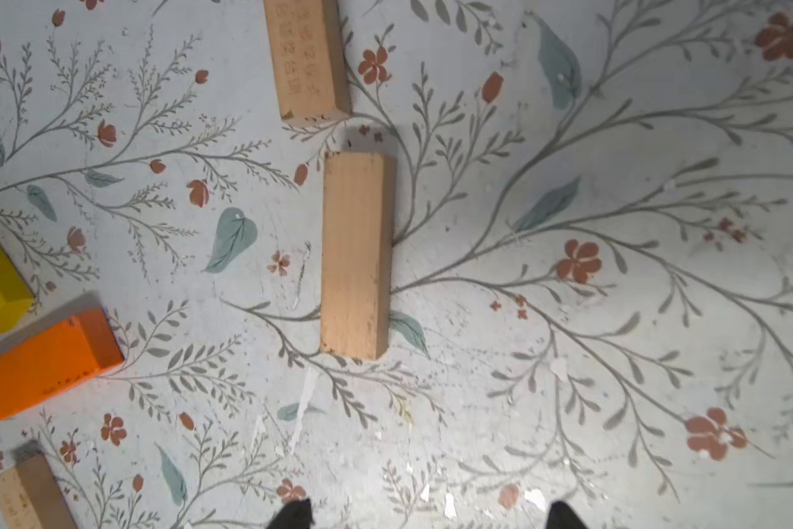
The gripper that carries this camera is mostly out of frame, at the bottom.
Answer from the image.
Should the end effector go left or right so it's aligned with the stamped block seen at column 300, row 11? left
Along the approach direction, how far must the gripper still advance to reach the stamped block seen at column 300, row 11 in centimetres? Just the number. 12.3
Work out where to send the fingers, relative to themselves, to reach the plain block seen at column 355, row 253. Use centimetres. left: 3.0 / up: 2.2 / forward: 9.2
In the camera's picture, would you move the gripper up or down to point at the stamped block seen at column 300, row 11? up
